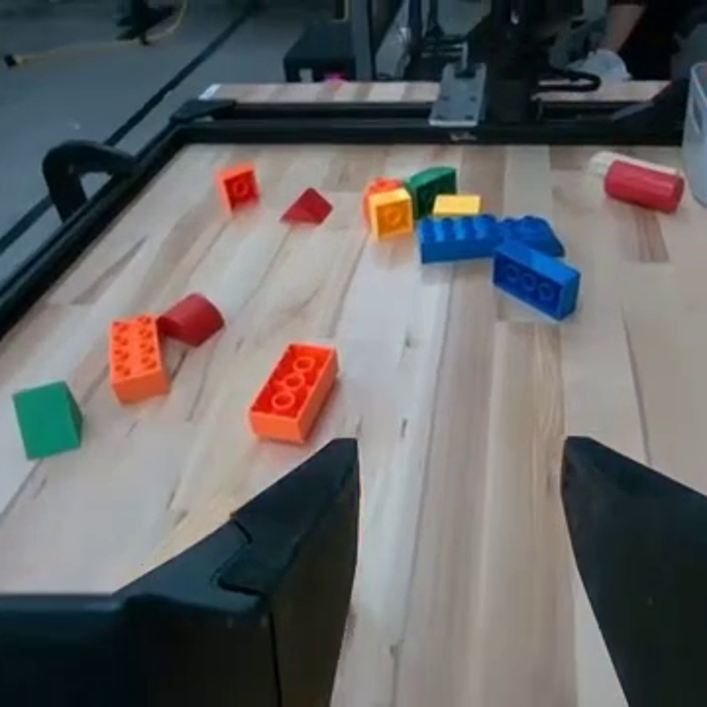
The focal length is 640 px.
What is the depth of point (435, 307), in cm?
46.4
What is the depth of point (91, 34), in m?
4.625
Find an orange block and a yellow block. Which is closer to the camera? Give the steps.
Orange block: at (291, 395), depth ≈ 37.2 cm
Yellow block: at (387, 203), depth ≈ 52.7 cm
Comparison: 37.2 < 52.7
Closer to the camera: orange block
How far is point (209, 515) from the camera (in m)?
0.330
